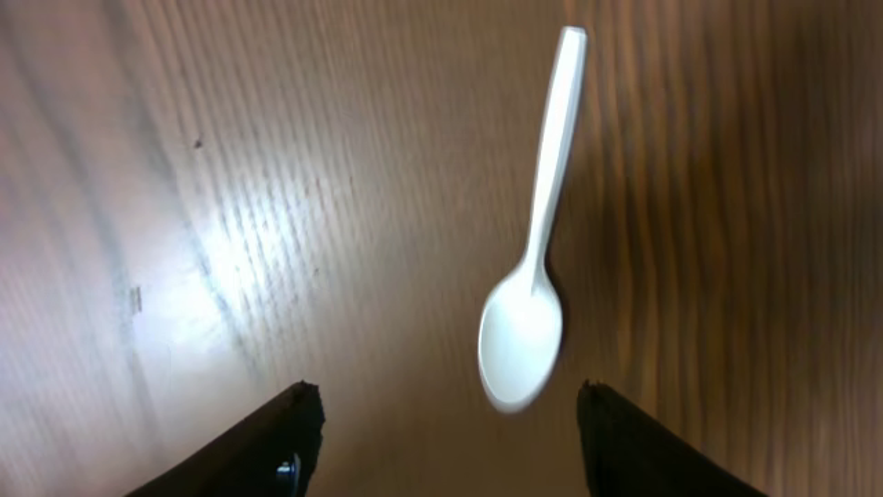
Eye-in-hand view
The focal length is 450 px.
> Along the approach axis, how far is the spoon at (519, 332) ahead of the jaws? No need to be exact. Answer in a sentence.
For the fingertips to be even with the spoon at (519, 332), the arm must advance 0.10 m.
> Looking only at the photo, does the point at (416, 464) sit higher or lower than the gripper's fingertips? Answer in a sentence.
In the photo, the point at (416, 464) appears lower than the gripper's fingertips.
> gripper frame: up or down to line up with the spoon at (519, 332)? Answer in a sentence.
In the tool frame, pointing straight at the spoon at (519, 332) requires the gripper to move down.
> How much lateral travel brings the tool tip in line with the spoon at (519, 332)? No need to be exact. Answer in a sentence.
The left/right displacement of the spoon at (519, 332) relative to the tool tip is 0.03 m right.
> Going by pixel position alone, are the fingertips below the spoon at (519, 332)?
Yes.
